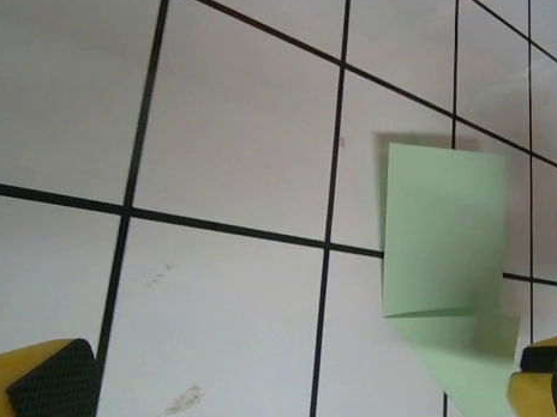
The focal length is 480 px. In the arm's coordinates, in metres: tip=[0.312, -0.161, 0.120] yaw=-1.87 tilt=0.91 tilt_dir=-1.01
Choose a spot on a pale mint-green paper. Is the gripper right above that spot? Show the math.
Pale mint-green paper: at (447, 195)
Spot straight below the gripper: (134, 320)
Gap right in the image ≈ 0.190 m
Gap up in the image ≈ 0.067 m
Image right, in the arm's axes = (cos(yaw), sin(yaw)) = (cos(-1.87), sin(-1.87)) = (-0.295, -0.956)
Image up, in the arm's axes = (-sin(yaw), cos(yaw)) = (0.956, -0.295)
Move = gap right × image right + gap up × image up = 0.190 × (-0.295, -0.956) + 0.067 × (0.956, -0.295) = (0.008, -0.201) m
New position = tip + move = (0.312, -0.161) + (0.008, -0.201) = (0.320, -0.362) m
Distance to move = √(0.008² + (-0.201)²) = 0.201 m
Lined up (within 0.02 m)? 0.201 ≥ 0.02, so no
